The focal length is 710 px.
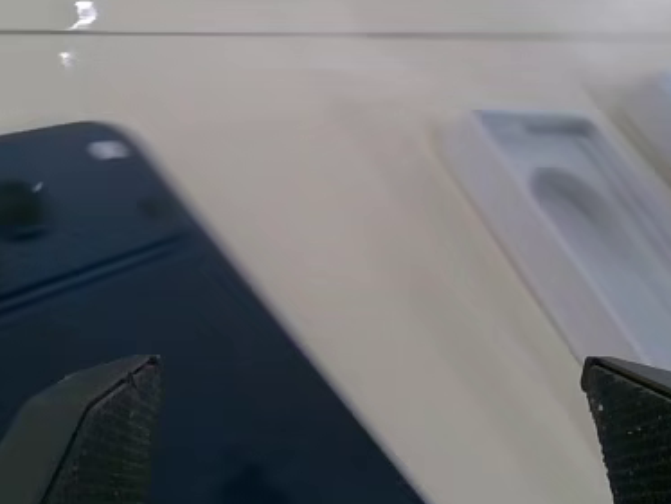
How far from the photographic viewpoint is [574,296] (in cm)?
27.8

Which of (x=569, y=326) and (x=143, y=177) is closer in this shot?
(x=143, y=177)

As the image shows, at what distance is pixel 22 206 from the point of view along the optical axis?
0.165m

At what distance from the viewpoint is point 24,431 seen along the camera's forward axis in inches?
2.81

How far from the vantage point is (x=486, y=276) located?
0.917 ft

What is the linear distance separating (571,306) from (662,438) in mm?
203

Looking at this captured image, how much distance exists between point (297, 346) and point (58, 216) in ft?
0.224

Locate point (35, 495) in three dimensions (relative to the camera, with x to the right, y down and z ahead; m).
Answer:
(-0.027, 0.022, 0.061)

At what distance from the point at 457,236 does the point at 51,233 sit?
0.168 metres

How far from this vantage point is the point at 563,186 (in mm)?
348

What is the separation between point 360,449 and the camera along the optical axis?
0.179 m

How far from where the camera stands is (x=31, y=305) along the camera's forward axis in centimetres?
15.0

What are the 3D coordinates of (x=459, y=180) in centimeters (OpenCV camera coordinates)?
(5.4, -3.0, 31.3)

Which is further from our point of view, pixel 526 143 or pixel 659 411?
pixel 526 143

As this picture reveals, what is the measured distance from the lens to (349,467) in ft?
0.570

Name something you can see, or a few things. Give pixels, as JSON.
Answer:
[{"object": "phone", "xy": [166, 420]}]

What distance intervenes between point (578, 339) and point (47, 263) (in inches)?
7.83

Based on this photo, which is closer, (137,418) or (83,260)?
(137,418)
